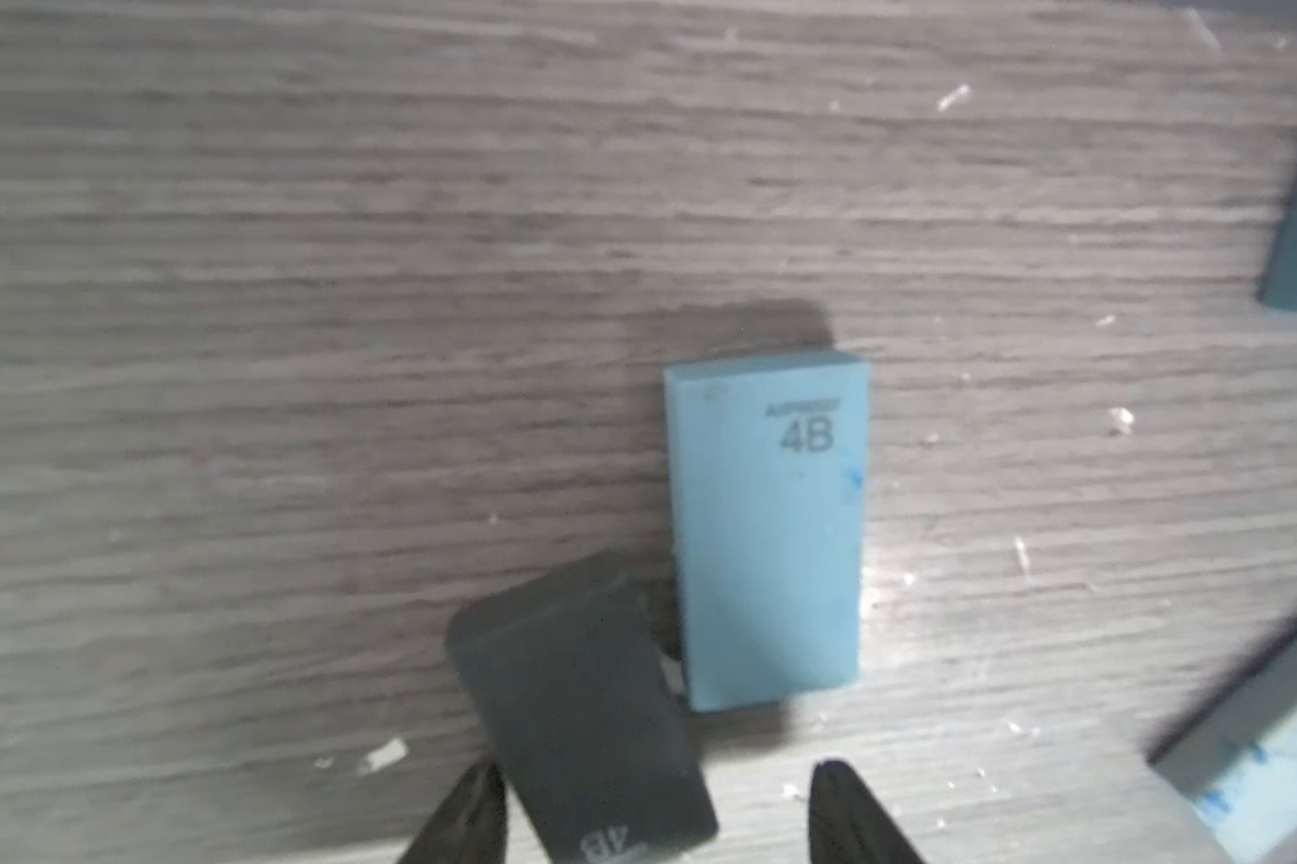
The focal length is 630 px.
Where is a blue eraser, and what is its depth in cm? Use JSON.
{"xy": [764, 417], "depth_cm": 7.7}
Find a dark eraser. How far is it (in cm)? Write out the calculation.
Location: (601, 806)
Edge pixels: (502, 763), (667, 685)
Apparent span = sqrt((667 - 502)^2 + (763 - 685)^2) = 183 px
Actual span: about 2.3 cm
Depth = focal length * actual span / apparent span = 630 * 2.3 / 183 = 7.9 cm
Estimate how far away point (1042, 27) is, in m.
0.079
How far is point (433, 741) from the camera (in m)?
0.092
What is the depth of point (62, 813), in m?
0.086
